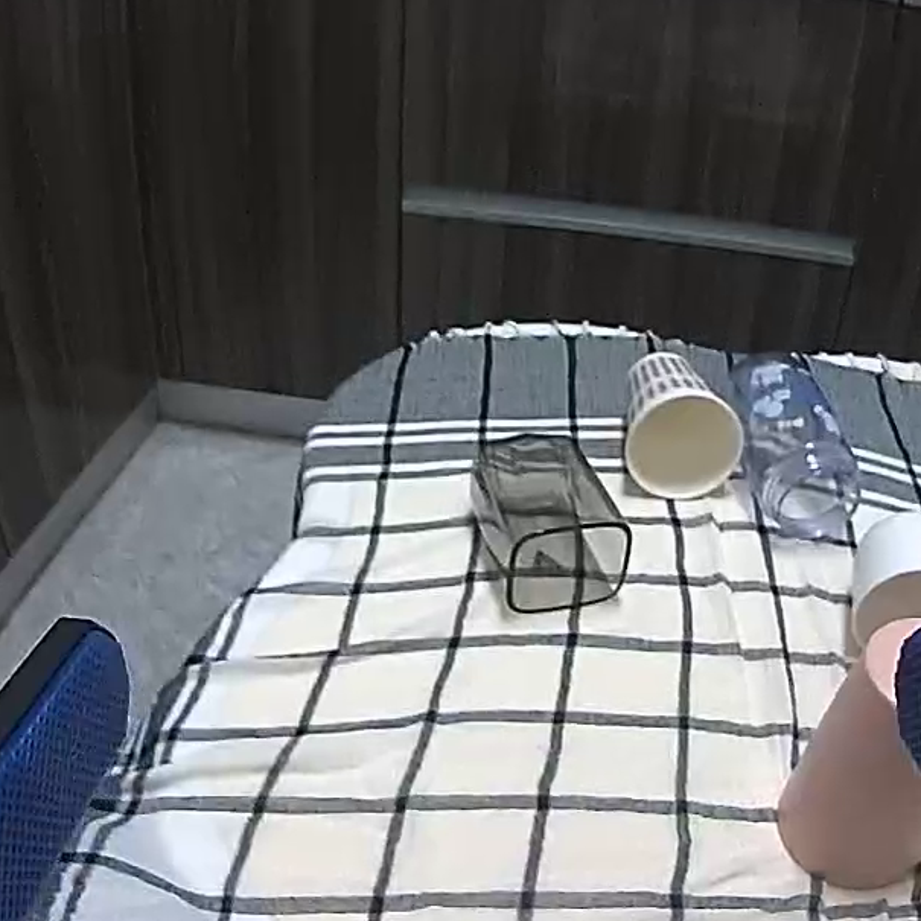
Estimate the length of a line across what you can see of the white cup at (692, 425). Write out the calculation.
Actual size ≈ 7.2 cm
Edge pixels: (626, 425), (740, 425)
Size in pixels = 740 - 626 = 114 px
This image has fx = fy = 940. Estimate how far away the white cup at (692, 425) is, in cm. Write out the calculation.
Distance = focal length · actual size / size in pixels = 940 · 7.2 / 114 = 59.4 cm
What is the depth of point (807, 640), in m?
0.477
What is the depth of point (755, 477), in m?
0.558
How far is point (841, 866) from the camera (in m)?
0.334
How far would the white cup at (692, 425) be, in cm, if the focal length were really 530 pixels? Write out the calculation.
Distance = focal length · actual size / size in pixels = 530 · 7.2 / 114 = 33.5 cm
